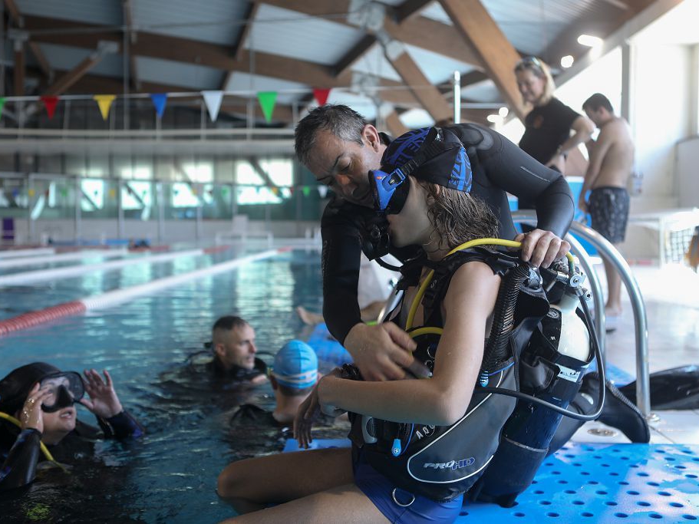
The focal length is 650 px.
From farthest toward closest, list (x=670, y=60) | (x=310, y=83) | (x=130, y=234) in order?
(x=130, y=234), (x=310, y=83), (x=670, y=60)

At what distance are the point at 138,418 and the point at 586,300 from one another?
2.29m

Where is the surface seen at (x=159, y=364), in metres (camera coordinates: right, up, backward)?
(-1.22, -0.66, -4.21)

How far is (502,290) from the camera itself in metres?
1.34

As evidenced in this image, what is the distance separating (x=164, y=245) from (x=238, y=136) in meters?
5.94

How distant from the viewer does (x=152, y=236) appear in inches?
945

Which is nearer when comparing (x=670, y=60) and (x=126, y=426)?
(x=126, y=426)

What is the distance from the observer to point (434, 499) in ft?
4.62

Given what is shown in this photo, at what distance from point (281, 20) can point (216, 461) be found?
34.9 feet

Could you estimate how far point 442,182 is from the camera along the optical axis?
1.41 m

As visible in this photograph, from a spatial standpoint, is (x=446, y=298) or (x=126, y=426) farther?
(x=126, y=426)

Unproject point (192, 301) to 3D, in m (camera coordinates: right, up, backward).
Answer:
(-1.76, -0.44, -7.37)

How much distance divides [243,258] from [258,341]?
31.3ft

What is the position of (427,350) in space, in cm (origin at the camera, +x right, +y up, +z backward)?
(16, -19, -137)

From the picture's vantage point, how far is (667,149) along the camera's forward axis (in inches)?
430

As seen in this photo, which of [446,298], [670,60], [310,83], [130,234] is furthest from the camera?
[130,234]

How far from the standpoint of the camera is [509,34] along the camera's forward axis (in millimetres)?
12632

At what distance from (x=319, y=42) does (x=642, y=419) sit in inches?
591

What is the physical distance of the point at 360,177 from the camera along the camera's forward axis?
1809mm

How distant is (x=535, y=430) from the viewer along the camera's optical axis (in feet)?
5.01

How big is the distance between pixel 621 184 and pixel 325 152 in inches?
149

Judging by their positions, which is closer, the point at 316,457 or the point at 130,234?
the point at 316,457

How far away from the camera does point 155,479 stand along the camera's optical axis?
231 centimetres
